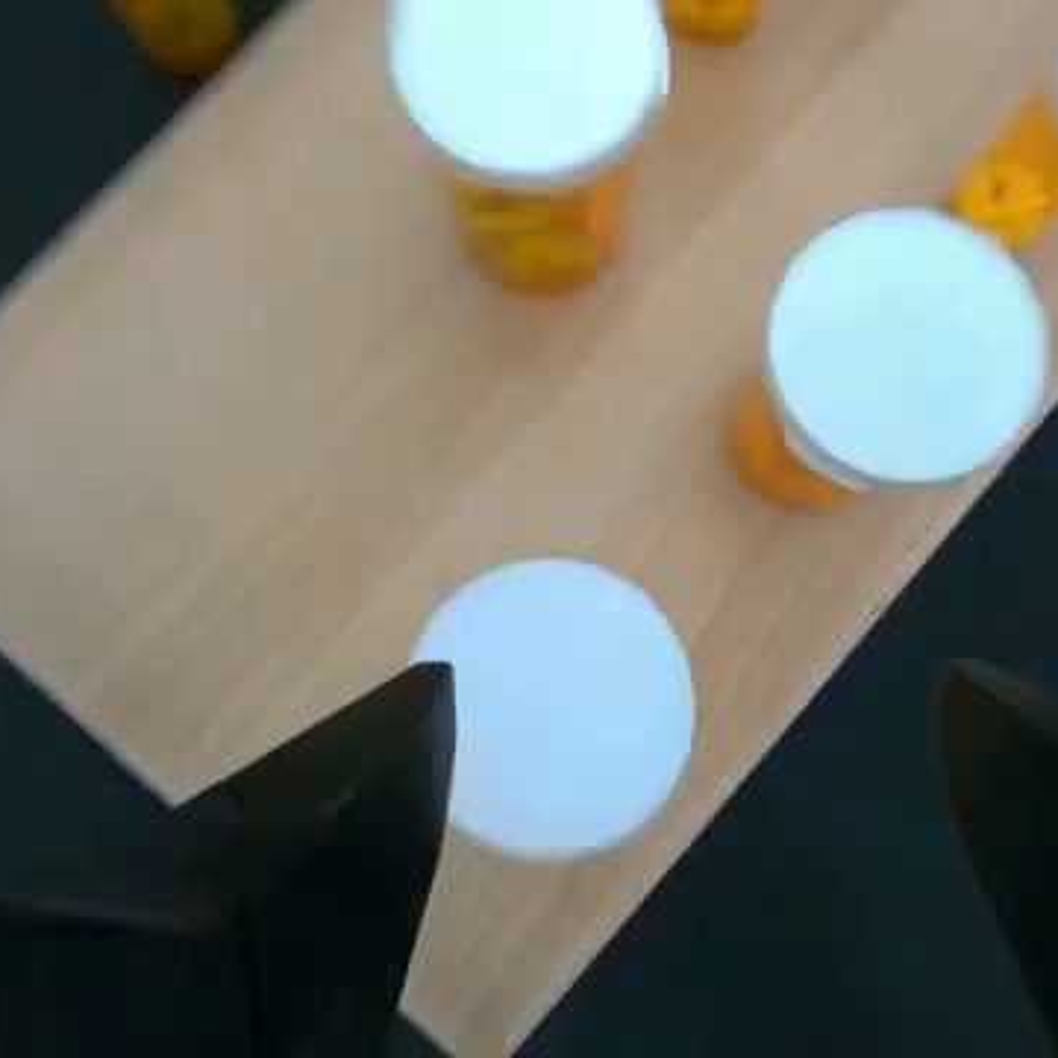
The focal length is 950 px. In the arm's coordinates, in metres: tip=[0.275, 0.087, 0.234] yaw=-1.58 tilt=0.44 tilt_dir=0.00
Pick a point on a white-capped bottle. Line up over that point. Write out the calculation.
White-capped bottle: pixel (553, 706)
Going straight down, the gripper lands at: (671, 674)
Gap right in the image ≈ -0.018 m
Gap up in the image ≈ -0.004 m
Image right, in the arm's axes = (cos(yaw), sin(yaw)) = (cos(-1.58), sin(-1.58)) = (-0.009, -1.000)
Image up, in the arm's axes = (-sin(yaw), cos(yaw)) = (1.000, -0.009)
Move = gap right × image right + gap up × image up = -0.018 × (-0.009, -1.000) + (-0.004) × (1.000, -0.009) = (-0.004, 0.018) m
New position = tip + move = (0.275, 0.087) + (-0.004, 0.018) = (0.271, 0.105) m
Length of the move = √((-0.004)² + 0.018²) = 0.018 m
Already lined up (within 0.02 m)? 0.018 < 0.02, so yes
